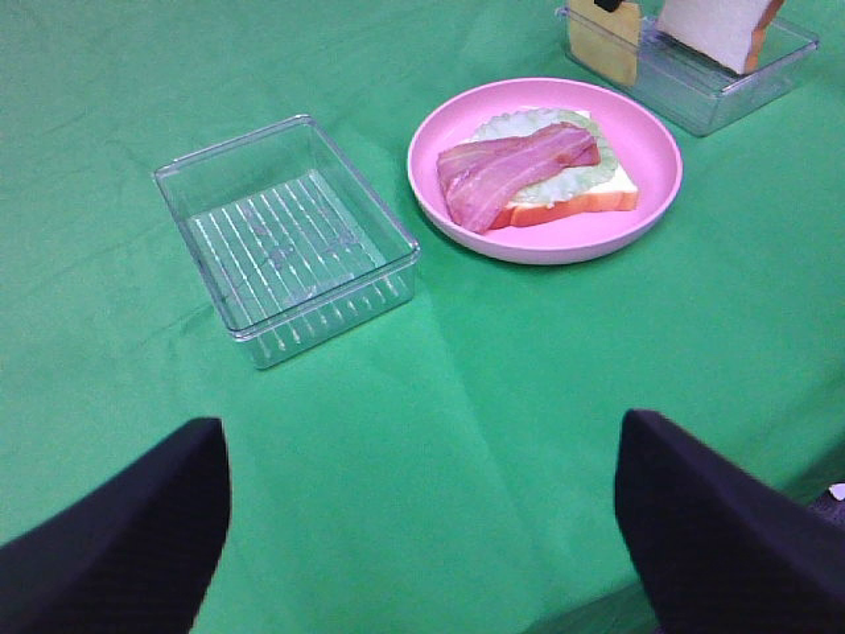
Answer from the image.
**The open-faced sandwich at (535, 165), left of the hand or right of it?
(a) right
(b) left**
(a) right

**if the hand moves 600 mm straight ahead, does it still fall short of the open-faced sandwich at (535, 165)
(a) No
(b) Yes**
(a) No

